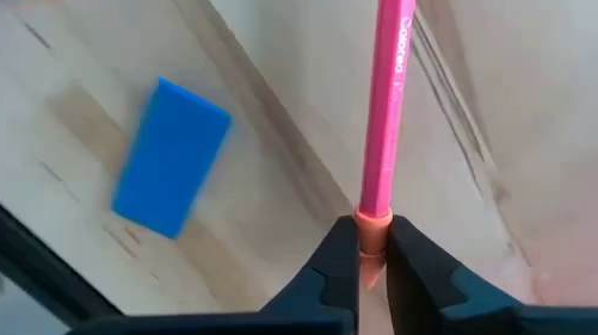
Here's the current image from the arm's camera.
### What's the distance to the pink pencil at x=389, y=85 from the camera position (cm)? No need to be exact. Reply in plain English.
The pink pencil at x=389, y=85 sits 9 cm from the camera.

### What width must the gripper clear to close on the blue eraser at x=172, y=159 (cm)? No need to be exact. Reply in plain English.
The width of the blue eraser at x=172, y=159 is 2 cm.

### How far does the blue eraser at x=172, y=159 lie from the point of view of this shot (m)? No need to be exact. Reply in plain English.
Seen from the camera, the blue eraser at x=172, y=159 lies at a depth of 0.11 m.

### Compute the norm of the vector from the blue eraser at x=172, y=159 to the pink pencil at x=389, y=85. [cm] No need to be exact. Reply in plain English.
The Euclidean distance from the blue eraser at x=172, y=159 to the pink pencil at x=389, y=85 measures 7 cm.

